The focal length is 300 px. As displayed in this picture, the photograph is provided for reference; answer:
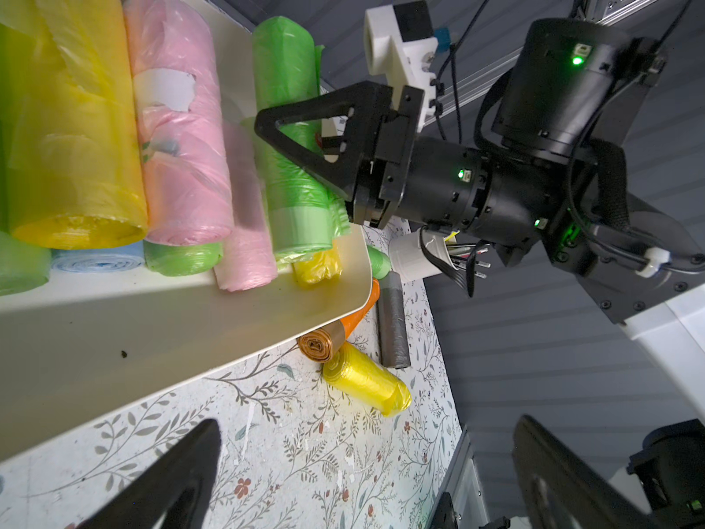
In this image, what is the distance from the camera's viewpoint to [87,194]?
0.436ft

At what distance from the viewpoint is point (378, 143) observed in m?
0.164

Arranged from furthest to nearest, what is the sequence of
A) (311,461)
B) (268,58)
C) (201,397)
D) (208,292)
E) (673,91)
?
1. (673,91)
2. (311,461)
3. (208,292)
4. (201,397)
5. (268,58)

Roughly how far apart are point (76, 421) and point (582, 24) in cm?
28.0

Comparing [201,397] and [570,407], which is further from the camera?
[570,407]

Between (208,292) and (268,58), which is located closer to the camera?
(268,58)

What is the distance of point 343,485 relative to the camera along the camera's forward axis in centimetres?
33.7

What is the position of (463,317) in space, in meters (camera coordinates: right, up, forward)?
(0.271, -0.120, 0.713)

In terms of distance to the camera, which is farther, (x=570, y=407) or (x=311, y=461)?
(x=570, y=407)

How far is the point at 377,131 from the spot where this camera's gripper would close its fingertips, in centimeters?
14.4

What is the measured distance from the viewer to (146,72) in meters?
0.169

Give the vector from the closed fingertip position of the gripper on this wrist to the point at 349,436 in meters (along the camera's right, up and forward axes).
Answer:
(-0.007, -0.148, 0.271)

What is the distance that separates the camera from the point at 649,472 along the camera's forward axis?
10.48 inches

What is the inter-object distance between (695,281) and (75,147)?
0.318m

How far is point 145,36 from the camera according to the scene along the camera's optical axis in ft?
0.558

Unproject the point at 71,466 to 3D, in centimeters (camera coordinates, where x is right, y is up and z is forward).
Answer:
(-15.6, -10.5, 17.1)

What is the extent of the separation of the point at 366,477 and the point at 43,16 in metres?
0.453

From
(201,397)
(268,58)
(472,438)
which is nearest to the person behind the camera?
(268,58)

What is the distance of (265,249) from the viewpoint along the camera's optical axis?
26.3 centimetres

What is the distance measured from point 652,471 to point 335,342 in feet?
1.049

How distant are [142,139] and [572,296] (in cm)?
72.2

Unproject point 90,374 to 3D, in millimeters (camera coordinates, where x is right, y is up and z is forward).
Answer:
(-157, -62, 185)

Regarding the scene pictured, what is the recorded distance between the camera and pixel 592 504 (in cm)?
6.1

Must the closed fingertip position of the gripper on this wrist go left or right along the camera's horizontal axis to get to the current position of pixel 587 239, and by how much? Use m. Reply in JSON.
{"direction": "right", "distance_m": 0.127}

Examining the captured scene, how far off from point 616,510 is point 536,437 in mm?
23

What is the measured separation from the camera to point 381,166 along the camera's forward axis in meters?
0.169

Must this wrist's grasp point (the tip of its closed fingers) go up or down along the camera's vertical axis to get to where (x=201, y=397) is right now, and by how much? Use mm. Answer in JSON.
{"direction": "down", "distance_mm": 47}
